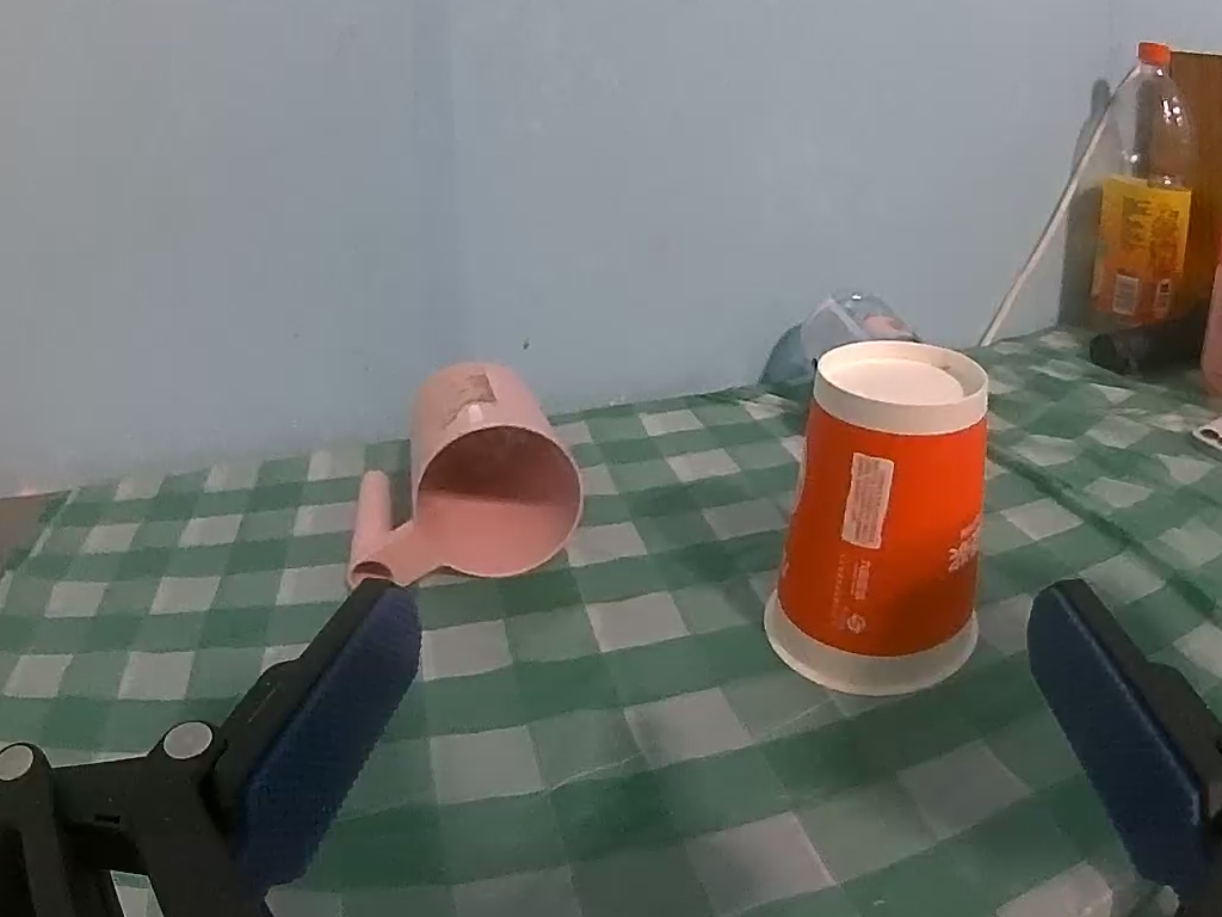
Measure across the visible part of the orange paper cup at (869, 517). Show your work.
Actual size ≈ 6.2 cm
Endpoints: (793, 513), (980, 523)
Apparent size = √((980 − 793)² + (523 − 513)²) = 187 px
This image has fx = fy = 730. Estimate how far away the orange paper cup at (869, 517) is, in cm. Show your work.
Depth = focal length × actual size ÷ apparent size = 730 × 6.2 ÷ 187 = 24.2 cm
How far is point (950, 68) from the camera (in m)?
0.506
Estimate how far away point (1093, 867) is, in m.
0.158
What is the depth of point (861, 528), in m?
0.221
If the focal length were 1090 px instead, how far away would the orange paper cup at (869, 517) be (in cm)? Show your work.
Depth = focal length × actual size ÷ apparent size = 1090 × 6.2 ÷ 187 = 36.1 cm
